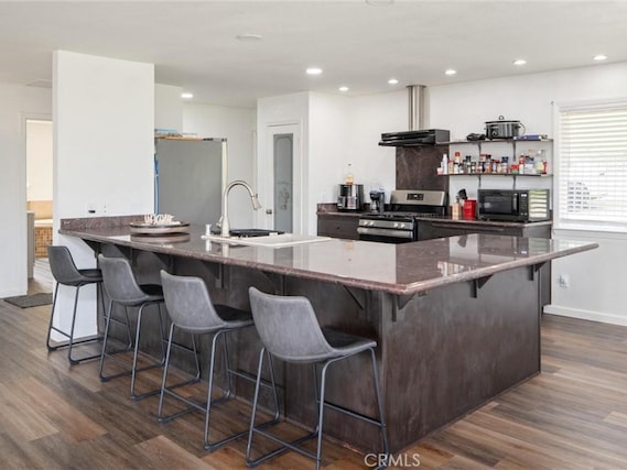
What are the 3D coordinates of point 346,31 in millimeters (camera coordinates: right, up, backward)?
(235, 1443, -4054)

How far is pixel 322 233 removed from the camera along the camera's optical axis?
23.0 feet

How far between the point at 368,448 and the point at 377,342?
0.53 meters

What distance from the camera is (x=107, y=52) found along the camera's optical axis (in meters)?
4.76

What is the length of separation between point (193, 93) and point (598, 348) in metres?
5.22

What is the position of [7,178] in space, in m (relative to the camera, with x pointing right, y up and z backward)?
(-3.45, 0.63, -6.54)

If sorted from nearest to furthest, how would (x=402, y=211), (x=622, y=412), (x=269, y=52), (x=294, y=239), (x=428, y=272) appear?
(x=428, y=272) → (x=622, y=412) → (x=294, y=239) → (x=269, y=52) → (x=402, y=211)

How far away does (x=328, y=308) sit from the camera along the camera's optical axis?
297 centimetres

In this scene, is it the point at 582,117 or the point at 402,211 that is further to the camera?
the point at 402,211

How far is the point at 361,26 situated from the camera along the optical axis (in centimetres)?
394

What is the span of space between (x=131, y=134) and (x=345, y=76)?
217 cm

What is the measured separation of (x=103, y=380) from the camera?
3850mm

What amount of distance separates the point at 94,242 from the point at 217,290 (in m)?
1.75

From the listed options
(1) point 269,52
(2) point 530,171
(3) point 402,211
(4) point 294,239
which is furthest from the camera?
(3) point 402,211

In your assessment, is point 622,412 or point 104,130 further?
point 104,130

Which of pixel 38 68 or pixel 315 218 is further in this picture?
pixel 315 218

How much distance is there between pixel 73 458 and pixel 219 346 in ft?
3.61

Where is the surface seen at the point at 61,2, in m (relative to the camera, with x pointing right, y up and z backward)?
(-1.51, 1.39, -3.47)

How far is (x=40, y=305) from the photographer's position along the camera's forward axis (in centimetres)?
610

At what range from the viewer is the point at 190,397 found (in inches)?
139

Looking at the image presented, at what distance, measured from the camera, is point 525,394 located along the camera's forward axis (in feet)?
11.6

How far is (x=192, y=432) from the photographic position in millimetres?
3044

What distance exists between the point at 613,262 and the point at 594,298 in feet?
1.29
